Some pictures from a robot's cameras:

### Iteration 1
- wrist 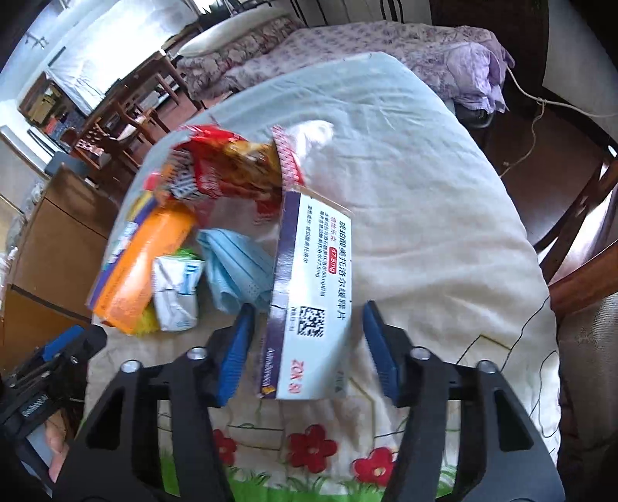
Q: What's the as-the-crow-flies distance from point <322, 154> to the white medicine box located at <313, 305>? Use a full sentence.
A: The estimated distance from the white medicine box located at <313, 305> to point <322, 154> is 0.130 m.
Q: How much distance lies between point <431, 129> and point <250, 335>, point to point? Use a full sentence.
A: In the real scene, point <431, 129> and point <250, 335> are separated by 0.196 m, point to point.
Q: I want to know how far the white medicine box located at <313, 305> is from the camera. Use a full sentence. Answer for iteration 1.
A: The distance between the lens and the white medicine box located at <313, 305> is 0.103 m.

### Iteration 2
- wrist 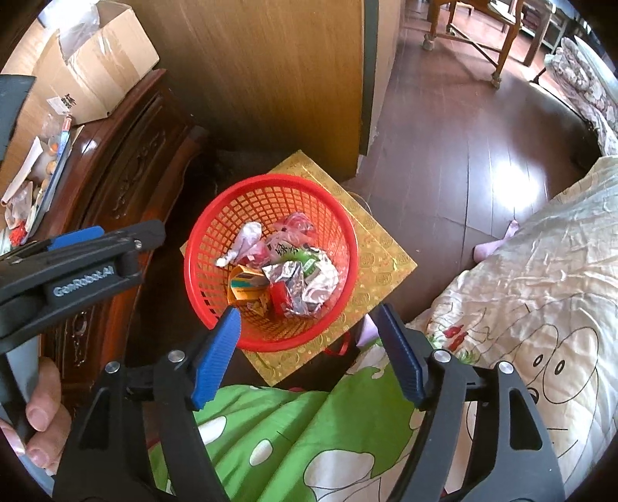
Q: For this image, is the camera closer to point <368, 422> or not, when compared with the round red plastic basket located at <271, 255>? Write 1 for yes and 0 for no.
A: 1
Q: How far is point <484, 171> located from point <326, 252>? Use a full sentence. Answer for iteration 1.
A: The distance of point <484, 171> from point <326, 252> is about 0.132 m.
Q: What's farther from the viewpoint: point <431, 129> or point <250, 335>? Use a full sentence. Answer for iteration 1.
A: Out of point <431, 129> and point <250, 335>, the one further from the camera is point <431, 129>.
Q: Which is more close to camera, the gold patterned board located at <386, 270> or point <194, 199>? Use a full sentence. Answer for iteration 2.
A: Comparing the gold patterned board located at <386, 270> and point <194, 199>, the smaller distance from the camera belongs to the gold patterned board located at <386, 270>.
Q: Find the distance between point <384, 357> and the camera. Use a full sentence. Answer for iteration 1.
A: Seen from the camera, point <384, 357> lies at a depth of 0.079 m.
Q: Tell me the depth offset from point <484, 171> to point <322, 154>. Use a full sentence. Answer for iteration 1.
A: The range offset of point <322, 154> beyond point <484, 171> is 0.052 m.
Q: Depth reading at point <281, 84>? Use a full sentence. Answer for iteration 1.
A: Measured from the camera, point <281, 84> is 0.262 m away.
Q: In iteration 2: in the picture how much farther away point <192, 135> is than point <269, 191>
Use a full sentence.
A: Relative to point <269, 191>, point <192, 135> is further back by 0.185 m.
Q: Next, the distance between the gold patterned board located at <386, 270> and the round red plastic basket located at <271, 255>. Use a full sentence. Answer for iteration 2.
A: Going straight from the gold patterned board located at <386, 270> to the round red plastic basket located at <271, 255> covers 0.212 m.
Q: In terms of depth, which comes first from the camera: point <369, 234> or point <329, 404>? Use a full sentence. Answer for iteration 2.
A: Between point <369, 234> and point <329, 404>, the lens is nearest to point <329, 404>.
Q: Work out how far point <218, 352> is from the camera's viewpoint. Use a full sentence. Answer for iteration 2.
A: Point <218, 352> sits 0.079 m from the camera.
